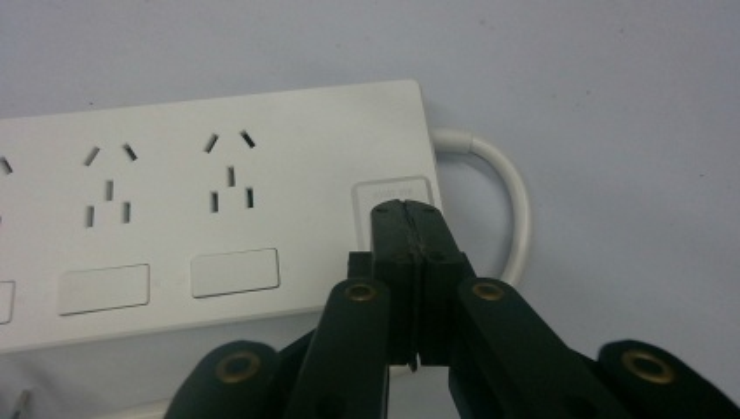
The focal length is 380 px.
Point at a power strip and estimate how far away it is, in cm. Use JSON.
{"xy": [185, 206], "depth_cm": 13.7}
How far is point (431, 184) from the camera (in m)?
0.14
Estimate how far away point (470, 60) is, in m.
0.18
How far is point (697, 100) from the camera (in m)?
0.18
